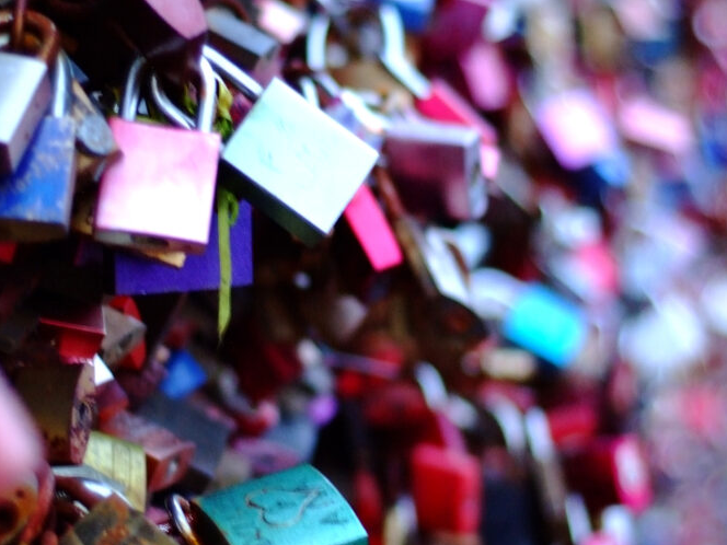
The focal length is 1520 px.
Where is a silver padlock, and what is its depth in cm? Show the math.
Pixel: (291, 157)
Edges: (206, 48), (338, 217)
Size in the image = √((338 - 206)² + (217 - 48)²) = 214 px
Physical size ≈ 6.8 cm
Depth = focal length × physical size / size in the image = 1520 × 6.8 / 214 = 48.3 cm
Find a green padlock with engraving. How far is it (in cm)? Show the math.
Pixel: (279, 526)
Edges: (194, 526), (361, 526)
Size in the image = 361 - 194 = 167 px
Physical size ≈ 5.3 cm
Depth = focal length × physical size / size in the image = 1520 × 5.3 / 167 = 48.2 cm
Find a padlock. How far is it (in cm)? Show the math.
Pixel: (160, 176)
Edges: (147, 243), (203, 60)
Size in the image = √((203 - 147)² + (243 - 60)²) = 191 px
Physical size ≈ 5.7 cm
Depth = focal length × physical size / size in the image = 1520 × 5.7 / 191 = 45.4 cm
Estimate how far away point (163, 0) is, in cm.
46.2
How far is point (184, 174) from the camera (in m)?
0.455
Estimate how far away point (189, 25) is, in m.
0.467
